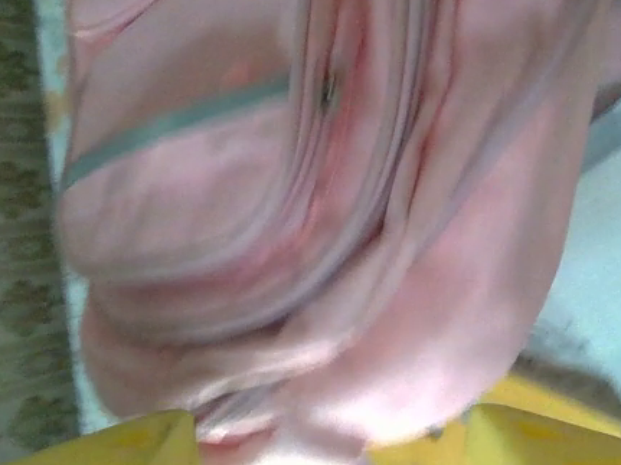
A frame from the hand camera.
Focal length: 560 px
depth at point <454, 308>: 18.5 centimeters
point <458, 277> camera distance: 18.3 centimeters
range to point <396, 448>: 33.5 centimeters
